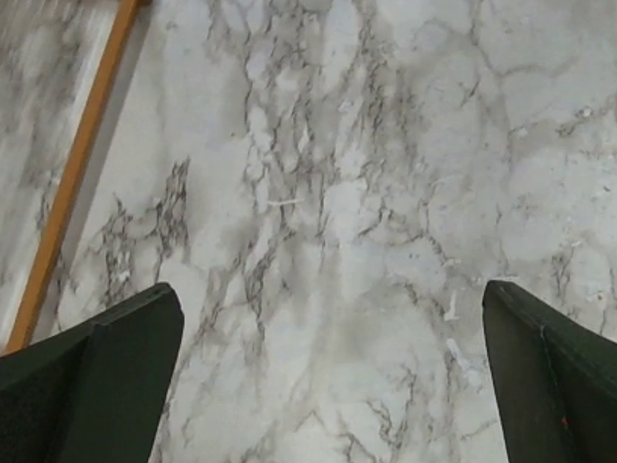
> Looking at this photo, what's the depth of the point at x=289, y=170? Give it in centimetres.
41.3 centimetres
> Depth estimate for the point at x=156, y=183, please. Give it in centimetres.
42.6 centimetres
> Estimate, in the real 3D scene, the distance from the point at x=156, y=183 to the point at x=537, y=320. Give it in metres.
0.353 metres
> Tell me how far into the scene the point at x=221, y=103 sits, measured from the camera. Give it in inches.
16.9 inches
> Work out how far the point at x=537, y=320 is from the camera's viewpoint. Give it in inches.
4.4 inches
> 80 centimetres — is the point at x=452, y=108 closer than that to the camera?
yes
